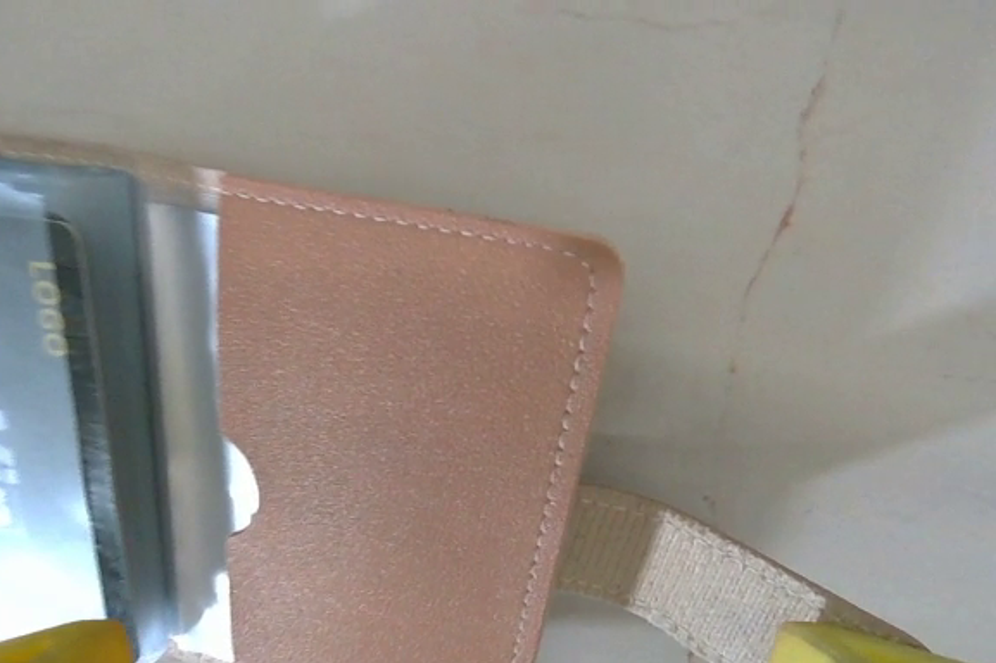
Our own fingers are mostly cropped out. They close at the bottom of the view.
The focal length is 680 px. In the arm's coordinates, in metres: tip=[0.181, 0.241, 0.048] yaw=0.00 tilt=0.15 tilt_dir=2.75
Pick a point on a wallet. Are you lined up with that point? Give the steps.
Wallet: at (411, 353)
Where the gripper would land: (464, 579)
Gap right in the image ≈ -0.009 m
Gap up in the image ≈ 0.037 m
Image right, in the arm's axes = (cos(yaw), sin(yaw)) = (cos(0.00), sin(0.00)) = (1.000, 0.000)
Image up, in the arm's axes = (-sin(yaw), cos(yaw)) = (0.000, 1.000)
Move = gap right · image right + gap up · image up = -0.009 · (1.000, 0.000) + 0.037 · (0.000, 1.000) = (-0.009, 0.037) m
New position = tip + move = (0.181, 0.241) + (-0.009, 0.037) = (0.172, 0.278) m
Length of the move = √((-0.009)² + 0.037²) = 0.038 m
Lined up (within 0.02 m)? 0.038 ≥ 0.02, so no
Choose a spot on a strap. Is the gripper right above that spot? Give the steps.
Strap: at (637, 553)
Where the gripper would land: (464, 579)
Gap right in the image ≈ 0.028 m
Gap up in the image ≈ 0.000 m
Image right, in the arm's axes = (cos(yaw), sin(yaw)) = (cos(0.00), sin(0.00)) = (1.000, 0.000)
Image up, in the arm's axes = (-sin(yaw), cos(yaw)) = (0.000, 1.000)
Move = gap right · image right + gap up · image up = 0.028 · (1.000, 0.000) + 0.000 · (0.000, 1.000) = (0.028, 0.000) m
New position = tip + move = (0.181, 0.241) + (0.028, 0.000) = (0.209, 0.241) m
Length of the move = √(0.028² + 0.000²) = 0.028 m
Lined up (within 0.02 m)? 0.028 ≥ 0.02, so no
